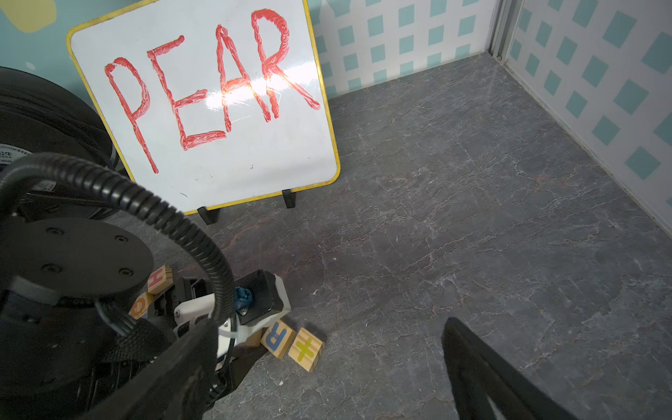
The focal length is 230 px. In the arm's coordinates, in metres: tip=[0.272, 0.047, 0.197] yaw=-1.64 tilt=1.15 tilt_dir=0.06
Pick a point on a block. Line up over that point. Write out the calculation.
Block: pixel (306, 347)
Spot straight below the gripper: (380, 377)
Offset right in the picture ≈ -0.076 m
Offset up in the picture ≈ 0.025 m
Picture right, in the arm's axes = (cos(yaw), sin(yaw)) = (cos(-1.64), sin(-1.64)) = (-0.069, -0.998)
Picture up, in the arm's axes = (-sin(yaw), cos(yaw)) = (0.998, -0.069)
Move = offset right × picture right + offset up × picture up = -0.076 × (-0.069, -0.998) + 0.025 × (0.998, -0.069) = (0.030, 0.074) m
Goal = tip + move = (0.272, 0.047) + (0.030, 0.074) = (0.302, 0.121) m
Length of the move = √(0.030² + 0.074²) = 0.080 m
Already lined up (within 0.02 m)? 0.080 ≥ 0.02, so no
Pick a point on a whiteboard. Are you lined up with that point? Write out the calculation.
Whiteboard: pixel (157, 50)
Spot straight below the gripper: (380, 377)
Offset right in the picture ≈ -0.247 m
Offset up in the picture ≈ 0.341 m
Picture right, in the arm's axes = (cos(yaw), sin(yaw)) = (cos(-1.64), sin(-1.64)) = (-0.069, -0.998)
Picture up, in the arm's axes = (-sin(yaw), cos(yaw)) = (0.998, -0.069)
Move = offset right × picture right + offset up × picture up = -0.247 × (-0.069, -0.998) + 0.341 × (0.998, -0.069) = (0.357, 0.223) m
Goal = tip + move = (0.272, 0.047) + (0.357, 0.223) = (0.629, 0.270) m
Length of the move = √(0.357² + 0.223²) = 0.421 m
Lined up (within 0.02 m)? 0.421 ≥ 0.02, so no
